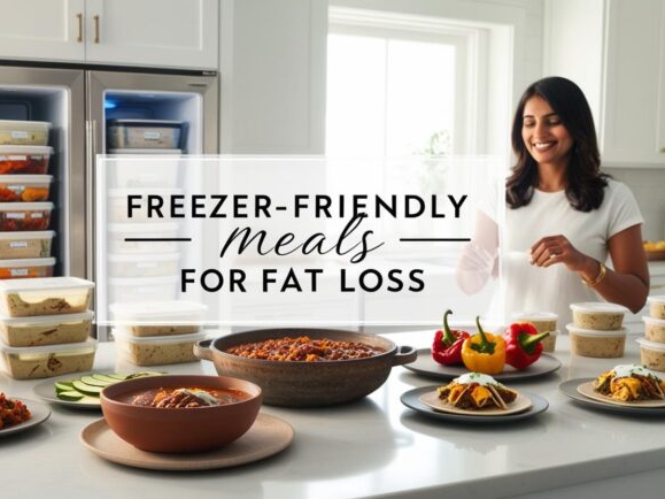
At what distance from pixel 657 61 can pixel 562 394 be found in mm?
3516

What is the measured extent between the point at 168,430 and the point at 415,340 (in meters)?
1.23

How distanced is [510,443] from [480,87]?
12.5 feet

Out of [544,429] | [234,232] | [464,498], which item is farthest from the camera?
[234,232]

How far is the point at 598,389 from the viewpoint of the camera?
1747 mm

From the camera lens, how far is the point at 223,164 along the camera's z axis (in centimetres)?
257

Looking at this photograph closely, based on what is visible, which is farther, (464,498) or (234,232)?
(234,232)

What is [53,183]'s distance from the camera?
11.2 feet

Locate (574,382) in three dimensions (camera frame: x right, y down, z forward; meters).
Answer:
(0.50, 0.27, 1.84)

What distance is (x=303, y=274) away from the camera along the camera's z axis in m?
1.92

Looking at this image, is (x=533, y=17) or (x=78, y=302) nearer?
(x=78, y=302)

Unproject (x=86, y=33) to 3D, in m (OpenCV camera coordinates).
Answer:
(-0.91, -0.80, 3.28)

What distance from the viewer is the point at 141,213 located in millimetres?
3387

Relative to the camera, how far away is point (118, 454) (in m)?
1.32

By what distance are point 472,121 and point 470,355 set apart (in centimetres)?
333

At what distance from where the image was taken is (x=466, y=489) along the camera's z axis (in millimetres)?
1288

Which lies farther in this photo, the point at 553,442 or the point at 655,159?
the point at 655,159

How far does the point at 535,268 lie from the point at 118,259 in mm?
1615

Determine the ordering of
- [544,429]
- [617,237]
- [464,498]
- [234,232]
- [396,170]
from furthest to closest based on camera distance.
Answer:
[396,170] > [617,237] > [234,232] > [544,429] > [464,498]

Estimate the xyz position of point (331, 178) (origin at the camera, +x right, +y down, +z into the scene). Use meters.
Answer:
(0.00, -0.16, 1.98)

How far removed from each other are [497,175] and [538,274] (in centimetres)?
50

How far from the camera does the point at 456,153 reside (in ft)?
16.9

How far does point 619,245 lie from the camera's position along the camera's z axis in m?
2.90
